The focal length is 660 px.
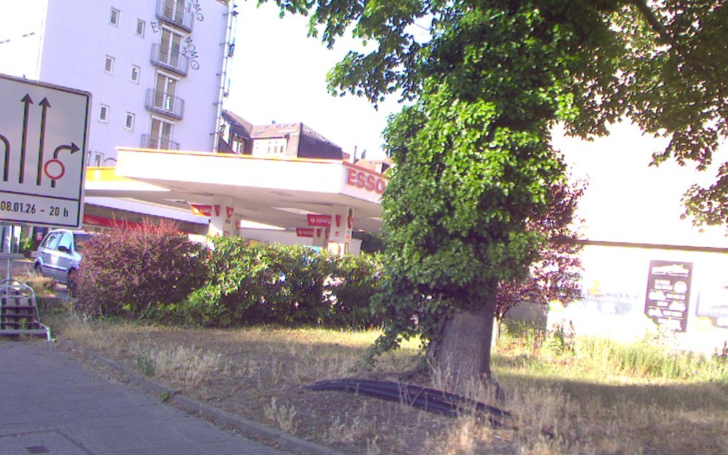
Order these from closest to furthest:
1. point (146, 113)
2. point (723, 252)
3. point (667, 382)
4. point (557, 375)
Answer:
point (557, 375)
point (667, 382)
point (723, 252)
point (146, 113)

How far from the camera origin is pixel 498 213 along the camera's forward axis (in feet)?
18.6

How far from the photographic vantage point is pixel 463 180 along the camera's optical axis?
18.3 feet

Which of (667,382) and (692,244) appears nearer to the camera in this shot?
(667,382)

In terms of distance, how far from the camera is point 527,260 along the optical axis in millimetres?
5969

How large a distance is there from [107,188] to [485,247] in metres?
25.4

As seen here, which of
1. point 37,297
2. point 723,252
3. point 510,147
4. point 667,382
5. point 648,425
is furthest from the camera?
point 723,252

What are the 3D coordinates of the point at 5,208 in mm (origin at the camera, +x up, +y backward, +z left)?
(261, -9437, 5113)

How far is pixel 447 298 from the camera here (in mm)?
6143

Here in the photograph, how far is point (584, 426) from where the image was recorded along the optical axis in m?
5.69

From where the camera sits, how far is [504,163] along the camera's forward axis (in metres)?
5.54

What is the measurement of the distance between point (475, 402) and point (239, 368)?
2.78m

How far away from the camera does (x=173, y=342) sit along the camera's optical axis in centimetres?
894

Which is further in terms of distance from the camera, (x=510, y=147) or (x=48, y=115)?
(x=48, y=115)

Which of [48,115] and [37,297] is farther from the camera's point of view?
[37,297]

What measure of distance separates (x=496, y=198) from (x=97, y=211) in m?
37.7

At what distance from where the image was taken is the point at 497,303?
620cm

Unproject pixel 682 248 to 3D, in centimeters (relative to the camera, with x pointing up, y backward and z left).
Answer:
(-72, -2306, -1116)

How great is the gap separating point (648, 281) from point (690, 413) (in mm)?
17320

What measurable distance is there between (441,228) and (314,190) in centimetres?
1442

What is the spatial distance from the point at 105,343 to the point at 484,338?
504 centimetres

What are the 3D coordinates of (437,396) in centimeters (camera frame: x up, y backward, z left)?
(-138, -550, -62)

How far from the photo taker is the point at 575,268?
483 inches
